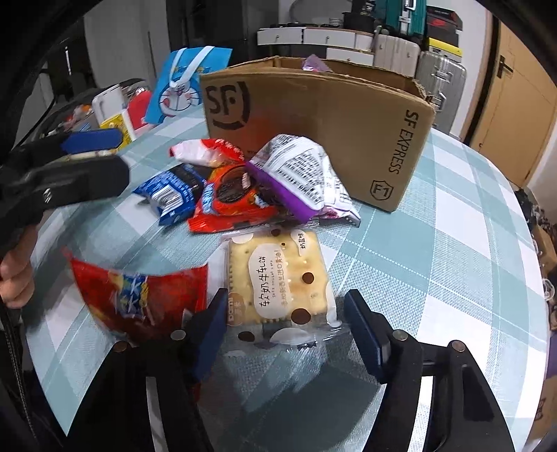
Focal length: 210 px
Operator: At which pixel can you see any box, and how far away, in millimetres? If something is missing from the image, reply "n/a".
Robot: (313, 104), 130 millimetres
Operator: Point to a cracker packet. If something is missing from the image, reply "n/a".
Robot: (279, 278)
